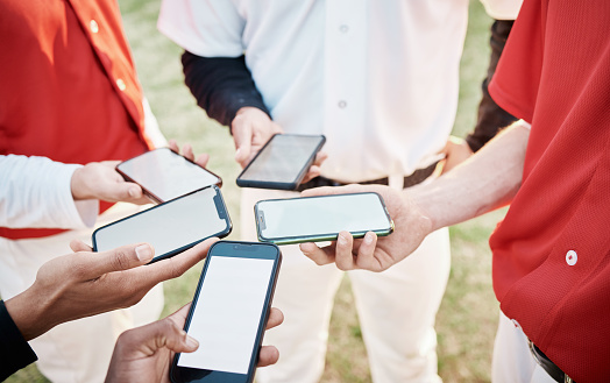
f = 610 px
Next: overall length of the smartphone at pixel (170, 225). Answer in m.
0.147
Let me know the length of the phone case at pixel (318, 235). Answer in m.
0.138
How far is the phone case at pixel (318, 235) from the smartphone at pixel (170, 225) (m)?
0.164
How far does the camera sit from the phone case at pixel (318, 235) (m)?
0.605
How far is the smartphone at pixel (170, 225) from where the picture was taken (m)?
0.649
